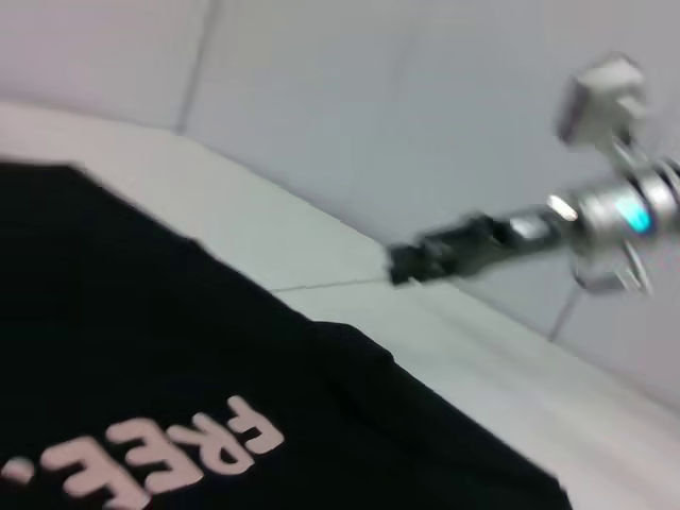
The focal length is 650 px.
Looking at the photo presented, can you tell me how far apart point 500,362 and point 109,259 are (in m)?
0.406

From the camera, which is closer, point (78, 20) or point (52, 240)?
point (52, 240)

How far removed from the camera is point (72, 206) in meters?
0.605

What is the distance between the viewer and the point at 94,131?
0.921 metres

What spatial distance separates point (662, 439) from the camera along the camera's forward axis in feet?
2.181

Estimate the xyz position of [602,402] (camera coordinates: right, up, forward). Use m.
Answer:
(0.289, -0.154, 0.699)

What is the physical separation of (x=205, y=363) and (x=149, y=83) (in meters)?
0.744

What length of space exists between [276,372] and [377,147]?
578 millimetres

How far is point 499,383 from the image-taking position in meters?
0.632

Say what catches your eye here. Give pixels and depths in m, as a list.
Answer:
- shirt (160,351): 0.418 m
- white counter (351,255): 0.842 m

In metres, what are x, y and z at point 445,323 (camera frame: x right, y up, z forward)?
(0.128, -0.074, 0.735)

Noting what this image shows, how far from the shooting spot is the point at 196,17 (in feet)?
3.446

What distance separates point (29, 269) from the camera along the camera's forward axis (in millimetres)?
466

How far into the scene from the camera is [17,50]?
0.884 m

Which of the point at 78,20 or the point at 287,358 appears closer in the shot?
the point at 287,358

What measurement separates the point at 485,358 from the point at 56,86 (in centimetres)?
71.1

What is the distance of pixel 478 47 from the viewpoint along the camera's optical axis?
0.874m
